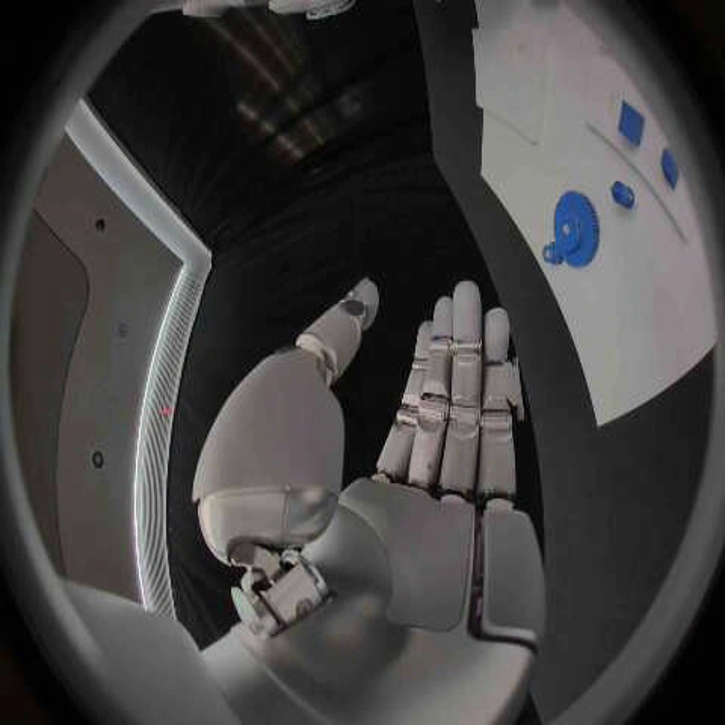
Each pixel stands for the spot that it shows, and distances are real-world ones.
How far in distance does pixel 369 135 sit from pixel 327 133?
268 mm

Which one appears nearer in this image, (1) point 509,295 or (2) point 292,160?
(1) point 509,295

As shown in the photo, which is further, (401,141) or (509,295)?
(401,141)

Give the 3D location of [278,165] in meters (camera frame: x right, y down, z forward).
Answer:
(-0.558, -1.017, 1.030)

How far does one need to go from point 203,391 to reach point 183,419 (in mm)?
304

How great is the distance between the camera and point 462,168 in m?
0.32

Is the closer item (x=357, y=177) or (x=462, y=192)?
(x=462, y=192)

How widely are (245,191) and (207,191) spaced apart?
0.27 metres

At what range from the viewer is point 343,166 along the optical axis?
109.1cm

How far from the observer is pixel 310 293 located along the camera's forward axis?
1.03 meters

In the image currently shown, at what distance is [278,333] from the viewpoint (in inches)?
41.29

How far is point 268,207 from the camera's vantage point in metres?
1.27

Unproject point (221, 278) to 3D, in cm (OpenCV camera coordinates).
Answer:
(-111.1, -51.7, 131.5)

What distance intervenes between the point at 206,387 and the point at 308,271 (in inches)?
38.03

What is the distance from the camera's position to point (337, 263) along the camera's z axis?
1.00 m

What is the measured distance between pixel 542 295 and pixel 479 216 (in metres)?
0.19

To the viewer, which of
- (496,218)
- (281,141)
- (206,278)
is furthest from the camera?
(206,278)

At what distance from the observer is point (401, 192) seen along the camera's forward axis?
93.9 cm

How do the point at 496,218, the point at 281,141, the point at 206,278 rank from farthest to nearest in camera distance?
the point at 206,278, the point at 281,141, the point at 496,218

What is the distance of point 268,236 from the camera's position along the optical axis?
1.23 meters

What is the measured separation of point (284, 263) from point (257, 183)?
0.54 m

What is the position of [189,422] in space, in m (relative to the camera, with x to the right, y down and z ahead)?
(-1.312, 0.359, 1.183)

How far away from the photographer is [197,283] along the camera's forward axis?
1.23 m
